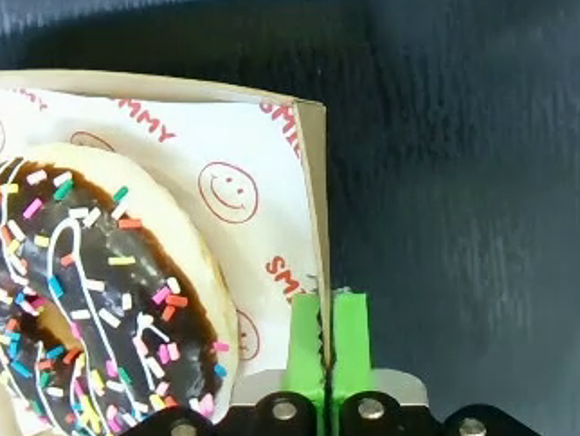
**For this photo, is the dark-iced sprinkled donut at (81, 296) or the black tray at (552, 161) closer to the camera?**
The dark-iced sprinkled donut is closer.

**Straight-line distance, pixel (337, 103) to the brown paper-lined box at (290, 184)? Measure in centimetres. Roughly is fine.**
About 4 centimetres apart.

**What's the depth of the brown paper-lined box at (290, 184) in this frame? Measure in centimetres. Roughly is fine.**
That's 15 centimetres.

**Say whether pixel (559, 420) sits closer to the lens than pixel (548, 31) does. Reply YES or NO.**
NO

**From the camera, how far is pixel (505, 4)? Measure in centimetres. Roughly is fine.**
About 16 centimetres from the camera.

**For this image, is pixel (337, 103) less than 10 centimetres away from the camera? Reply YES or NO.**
NO

